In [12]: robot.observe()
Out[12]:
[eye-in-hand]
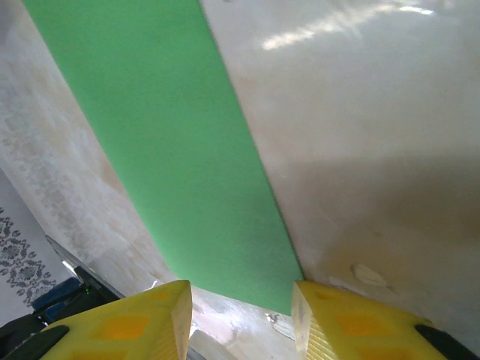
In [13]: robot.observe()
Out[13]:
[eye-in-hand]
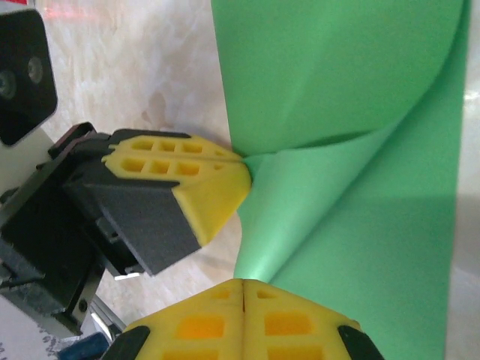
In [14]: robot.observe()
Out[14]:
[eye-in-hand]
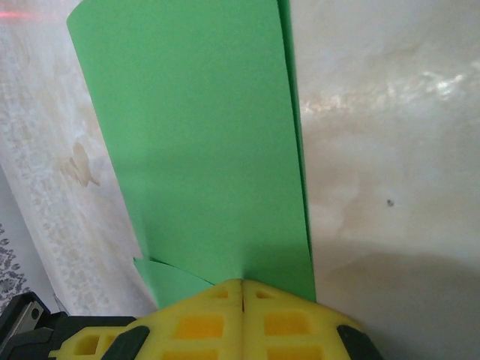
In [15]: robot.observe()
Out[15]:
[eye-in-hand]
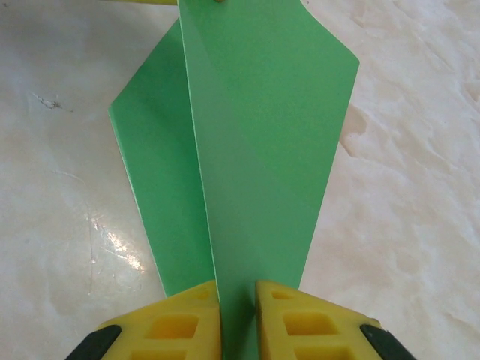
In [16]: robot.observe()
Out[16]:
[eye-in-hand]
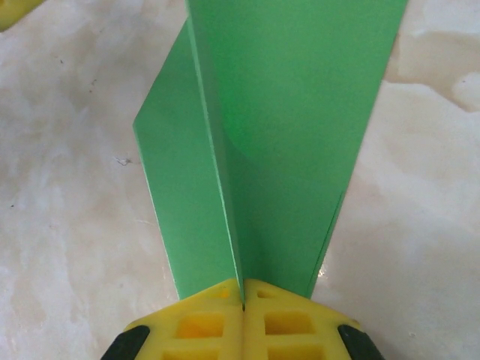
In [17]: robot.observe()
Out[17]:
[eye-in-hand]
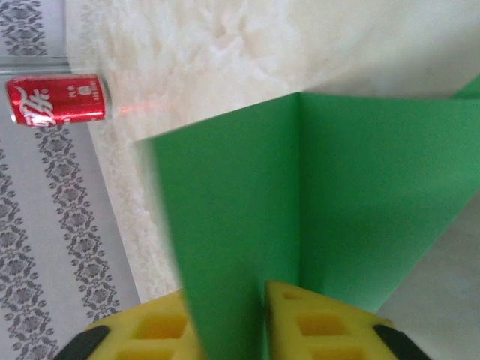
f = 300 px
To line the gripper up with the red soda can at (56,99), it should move 0.234m left and 0.006m up.
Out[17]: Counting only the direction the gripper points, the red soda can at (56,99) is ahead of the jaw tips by 0.315m.
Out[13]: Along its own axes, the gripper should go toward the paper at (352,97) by 0.038m right and 0.055m up.
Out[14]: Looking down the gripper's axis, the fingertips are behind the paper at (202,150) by 0.011m.
